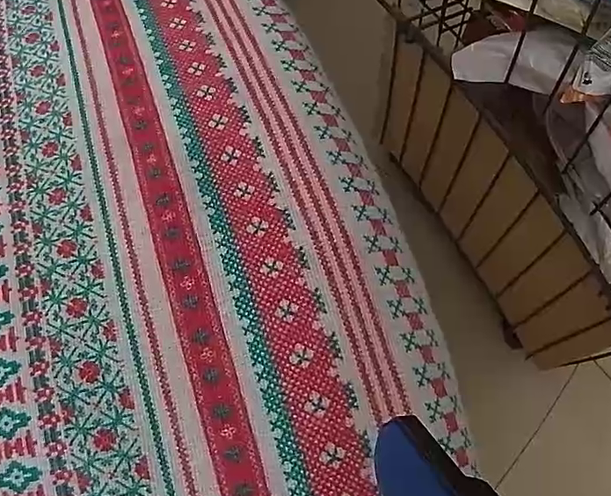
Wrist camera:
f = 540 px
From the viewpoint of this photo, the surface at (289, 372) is 15.2 centimetres away.
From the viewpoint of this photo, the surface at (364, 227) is 17.7 centimetres away.
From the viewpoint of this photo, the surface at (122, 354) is 15.6 centimetres away.
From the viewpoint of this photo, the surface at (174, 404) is 15.1 centimetres away.
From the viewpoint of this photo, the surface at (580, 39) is 22.1 centimetres away.
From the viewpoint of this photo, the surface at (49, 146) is 18.5 centimetres away.
